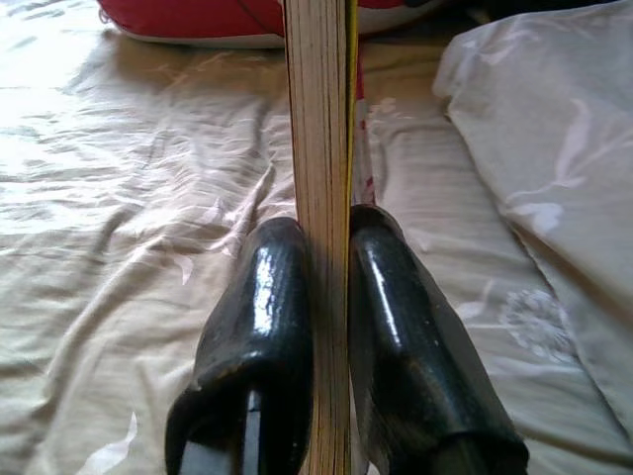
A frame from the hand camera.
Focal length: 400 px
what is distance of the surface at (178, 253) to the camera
About 14.6 in from the camera.

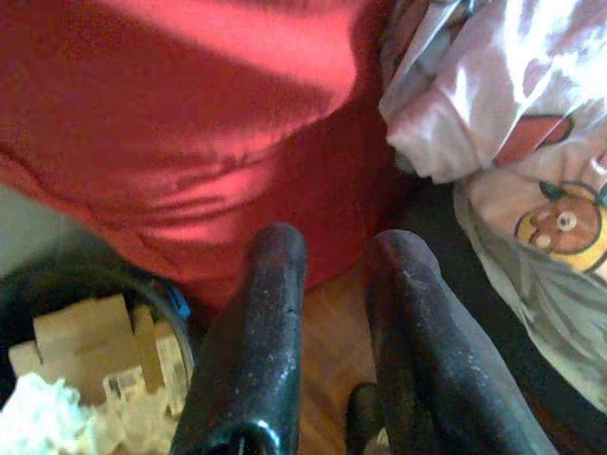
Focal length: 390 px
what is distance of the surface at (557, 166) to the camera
About 10.9 in from the camera.

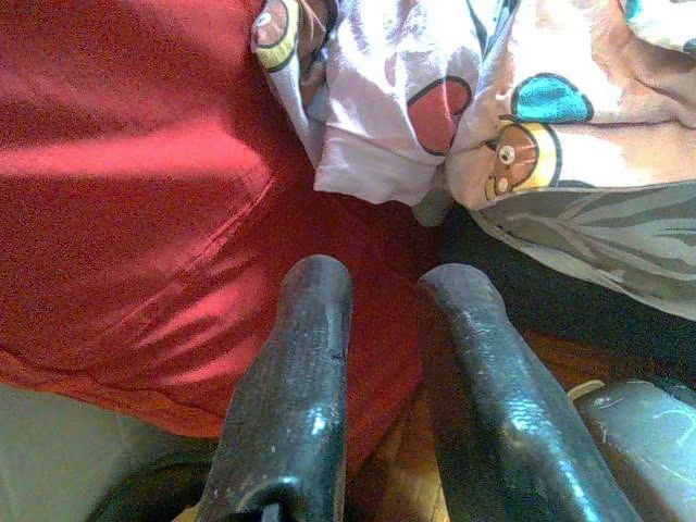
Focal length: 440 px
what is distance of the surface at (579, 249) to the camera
About 15.9 in from the camera.

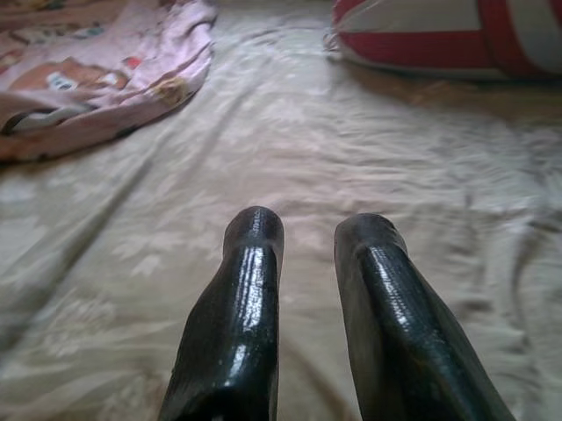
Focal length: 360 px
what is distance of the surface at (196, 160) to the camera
About 20.2 in from the camera.

